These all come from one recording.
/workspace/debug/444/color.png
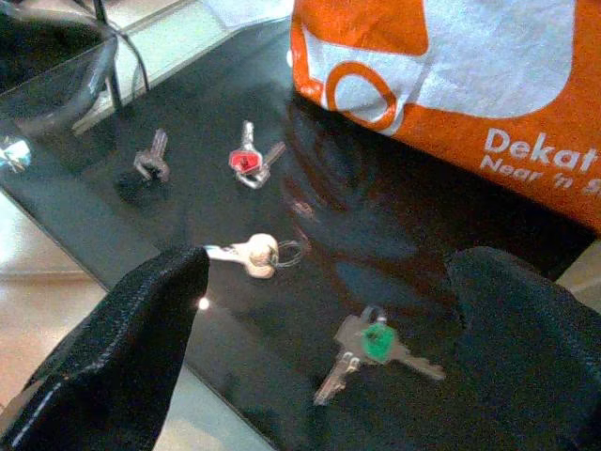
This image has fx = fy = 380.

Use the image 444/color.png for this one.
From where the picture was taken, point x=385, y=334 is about 21cm away.
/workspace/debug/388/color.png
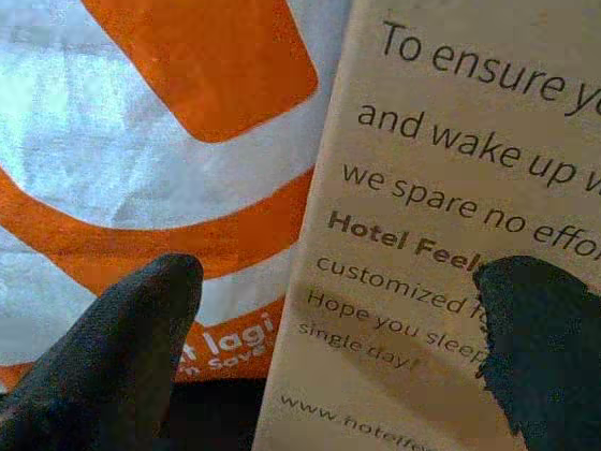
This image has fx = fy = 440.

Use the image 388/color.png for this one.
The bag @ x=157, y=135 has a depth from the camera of 15cm.
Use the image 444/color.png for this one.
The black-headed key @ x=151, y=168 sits 26cm from the camera.
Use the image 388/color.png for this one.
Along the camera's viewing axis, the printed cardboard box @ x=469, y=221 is 10cm out.
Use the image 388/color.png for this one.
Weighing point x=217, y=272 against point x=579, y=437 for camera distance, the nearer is point x=579, y=437.
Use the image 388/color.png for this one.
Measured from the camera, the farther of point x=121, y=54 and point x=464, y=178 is point x=121, y=54.
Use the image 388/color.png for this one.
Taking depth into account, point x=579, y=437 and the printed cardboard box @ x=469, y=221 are 5cm apart.
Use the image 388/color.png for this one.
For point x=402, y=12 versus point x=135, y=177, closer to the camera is point x=402, y=12.
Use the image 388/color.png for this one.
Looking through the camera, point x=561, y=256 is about 10cm away.
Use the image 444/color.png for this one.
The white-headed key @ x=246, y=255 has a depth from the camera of 23cm.
